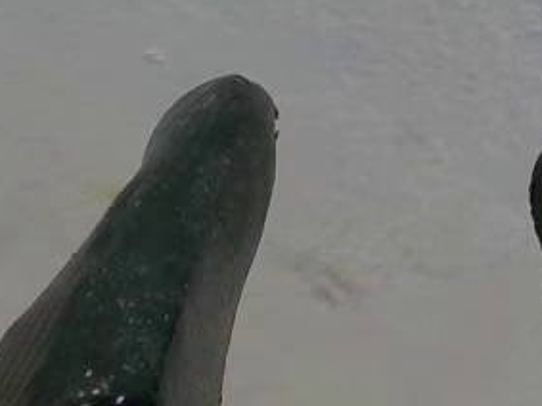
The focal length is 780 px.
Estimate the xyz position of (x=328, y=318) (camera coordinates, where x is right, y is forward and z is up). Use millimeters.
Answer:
(18, 246, -35)

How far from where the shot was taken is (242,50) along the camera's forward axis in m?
0.207

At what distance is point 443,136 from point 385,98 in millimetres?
18

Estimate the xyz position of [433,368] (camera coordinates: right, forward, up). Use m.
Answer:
(0.049, 0.236, -0.049)

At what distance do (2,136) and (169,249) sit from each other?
21.8 cm

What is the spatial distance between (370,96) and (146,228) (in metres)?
0.136

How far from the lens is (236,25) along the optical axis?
20.4 centimetres

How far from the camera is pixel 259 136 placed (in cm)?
9.5

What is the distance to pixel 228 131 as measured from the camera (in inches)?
3.50

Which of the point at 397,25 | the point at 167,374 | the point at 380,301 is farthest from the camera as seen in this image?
the point at 380,301

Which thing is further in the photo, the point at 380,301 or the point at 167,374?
the point at 380,301

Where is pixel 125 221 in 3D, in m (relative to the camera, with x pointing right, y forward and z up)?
(-0.013, 0.071, -0.001)

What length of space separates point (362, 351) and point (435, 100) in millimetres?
92

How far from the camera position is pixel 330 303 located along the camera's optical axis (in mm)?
242

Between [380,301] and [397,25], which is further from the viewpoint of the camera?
[380,301]

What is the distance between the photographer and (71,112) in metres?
0.247

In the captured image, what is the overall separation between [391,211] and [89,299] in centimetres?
15.6

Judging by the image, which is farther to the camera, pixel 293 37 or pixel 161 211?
pixel 293 37

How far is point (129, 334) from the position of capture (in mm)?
62

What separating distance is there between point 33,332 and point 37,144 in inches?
8.25

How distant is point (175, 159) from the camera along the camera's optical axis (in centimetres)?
8.0

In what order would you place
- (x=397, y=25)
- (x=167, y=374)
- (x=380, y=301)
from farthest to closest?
(x=380, y=301) > (x=397, y=25) > (x=167, y=374)

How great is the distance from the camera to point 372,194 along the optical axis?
213mm
